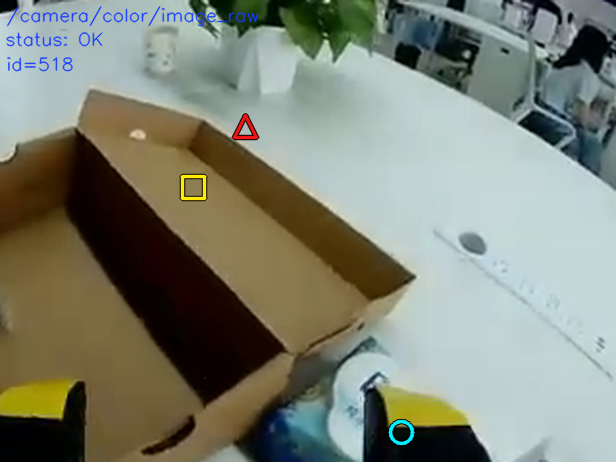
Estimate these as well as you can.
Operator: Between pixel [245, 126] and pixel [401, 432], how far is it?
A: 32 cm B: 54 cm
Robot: B
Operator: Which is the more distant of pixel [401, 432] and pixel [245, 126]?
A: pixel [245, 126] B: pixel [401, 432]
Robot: A
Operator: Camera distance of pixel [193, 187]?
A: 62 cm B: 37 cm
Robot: B
